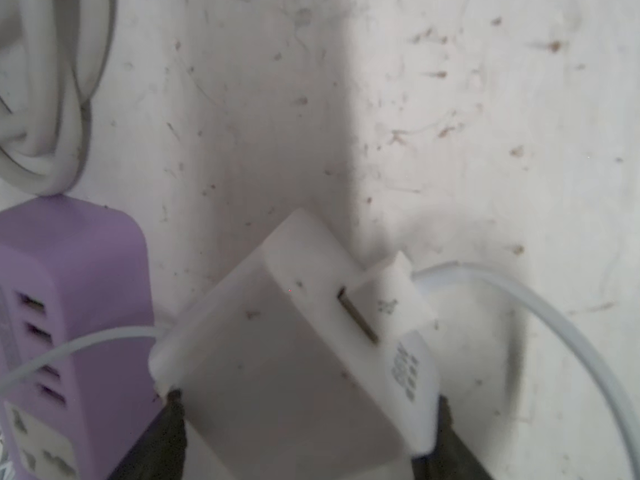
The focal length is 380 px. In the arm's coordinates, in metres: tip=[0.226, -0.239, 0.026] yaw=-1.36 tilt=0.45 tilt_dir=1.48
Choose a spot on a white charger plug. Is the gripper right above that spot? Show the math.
White charger plug: at (308, 396)
Going straight down, the gripper lands at: (290, 419)
Gap right in the picture ≈ 0.008 m
Gap up in the picture ≈ 0.018 m
Picture right, in the arm's axes = (cos(yaw), sin(yaw)) = (cos(-1.36), sin(-1.36)) = (0.209, -0.978)
Picture up, in the arm's axes = (-sin(yaw), cos(yaw)) = (0.978, 0.209)
Move = gap right × picture right + gap up × picture up = 0.008 × (0.209, -0.978) + 0.018 × (0.978, 0.209) = (0.019, -0.004) m
Target = tip + move = (0.226, -0.239) + (0.019, -0.004) = (0.245, -0.243) m
Length of the move = √(0.019² + (-0.004)²) = 0.019 m
Lined up (within 0.02 m)? 0.019 < 0.02, so yes
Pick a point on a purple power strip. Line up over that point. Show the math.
Purple power strip: at (52, 259)
Going straight down, the gripper lands at: (290, 419)
Gap right in the picture ≈ -0.066 m
Gap up in the picture ≈ 0.032 m
Picture right, in the arm's axes = (cos(yaw), sin(yaw)) = (cos(-1.36), sin(-1.36)) = (0.209, -0.978)
Picture up, in the arm's axes = (-sin(yaw), cos(yaw)) = (0.978, 0.209)
Move = gap right × picture right + gap up × picture up = -0.066 × (0.209, -0.978) + 0.032 × (0.978, 0.209) = (0.018, 0.071) m
Target = tip + move = (0.226, -0.239) + (0.018, 0.071) = (0.244, -0.168) m
Length of the move = √(0.018² + 0.071²) = 0.073 m
Already lined up (within 0.02 m)? 0.073 ≥ 0.02, so no
